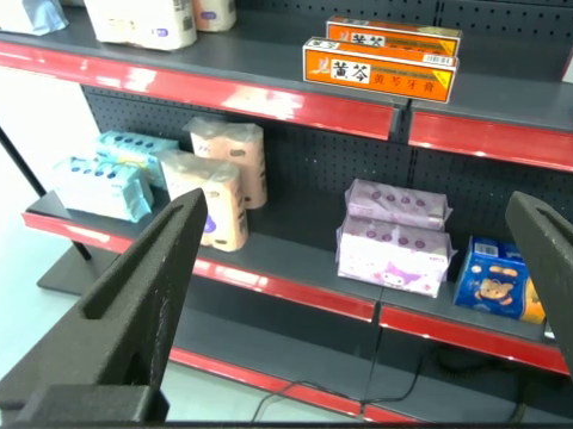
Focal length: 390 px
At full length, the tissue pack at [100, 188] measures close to 20 cm.
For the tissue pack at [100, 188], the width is 11 cm.
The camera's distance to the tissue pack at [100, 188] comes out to 77 cm.
